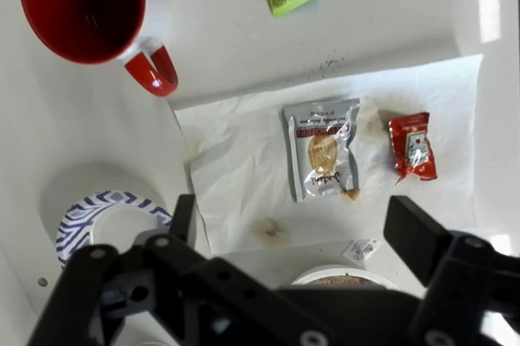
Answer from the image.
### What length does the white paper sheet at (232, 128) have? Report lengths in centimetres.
At its longest, the white paper sheet at (232, 128) measures roughly 27.9 centimetres.

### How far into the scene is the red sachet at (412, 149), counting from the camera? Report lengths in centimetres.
The depth at the red sachet at (412, 149) is 33.5 centimetres.

